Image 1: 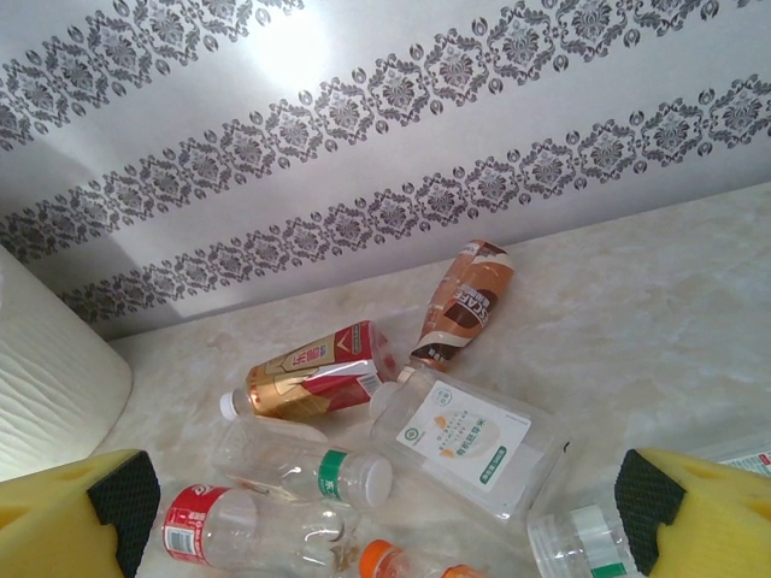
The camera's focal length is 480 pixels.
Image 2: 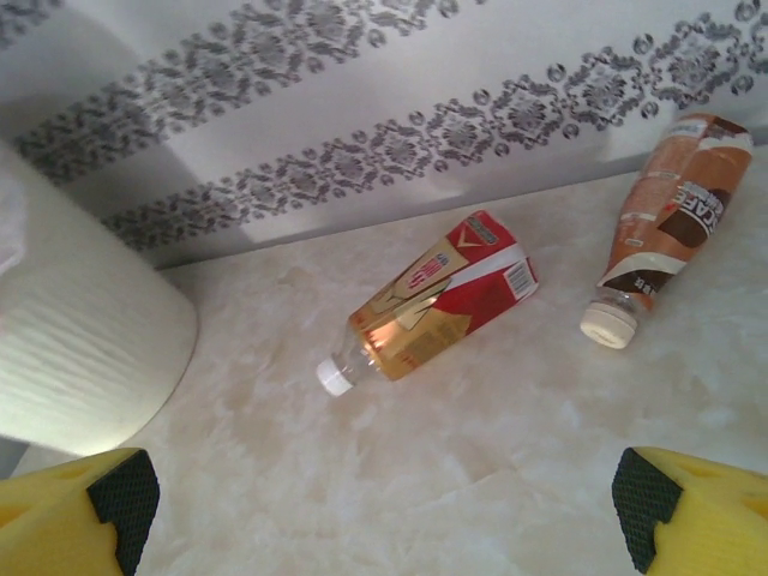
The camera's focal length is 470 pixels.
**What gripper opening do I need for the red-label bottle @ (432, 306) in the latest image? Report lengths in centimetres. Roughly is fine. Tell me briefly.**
Close to 7 centimeters.

